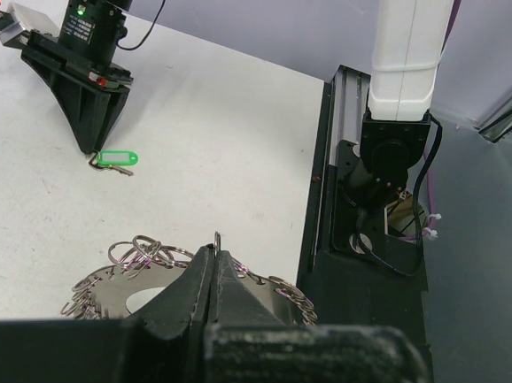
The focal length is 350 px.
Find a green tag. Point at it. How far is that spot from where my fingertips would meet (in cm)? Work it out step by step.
Where the fingertips would meet: at (215, 256), depth ~ 14.9 cm
Green tag: at (120, 158), depth ~ 42.1 cm
Ahead = object depth - fingertip depth = 42.1 - 14.9 = 27.2 cm
Right of the fingertips ~ -12.3 cm
Down from the fingertips ~ -8.7 cm
Distance = sqrt(ahead**2 + right**2 + down**2) = sqrt(27.2**2 + (-12.3)**2 + (-8.7)**2) = 31.1 cm
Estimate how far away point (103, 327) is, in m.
0.03
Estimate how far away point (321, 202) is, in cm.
45.5
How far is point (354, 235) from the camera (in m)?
0.42
